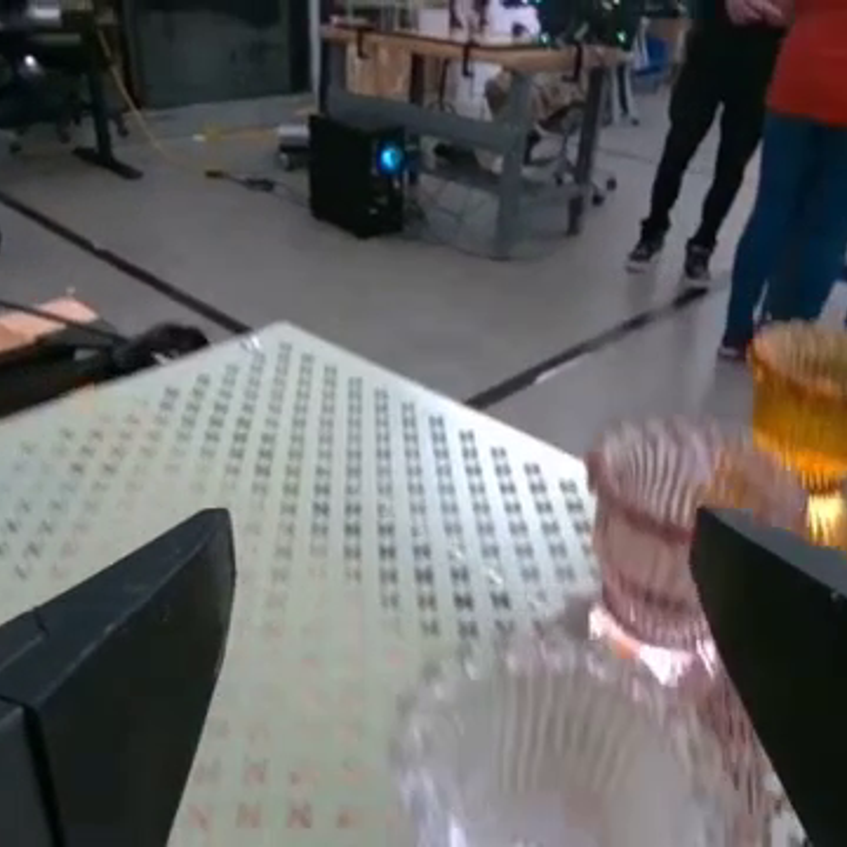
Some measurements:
Is the gripper currently to the right of the ribbed amber holder near (841, 379), so that it must move left? Yes or no? no
Is the ribbed amber holder near (841, 379) beyond where the jaws end up after a 4 cm advance along their pointing direction? Yes or no? yes
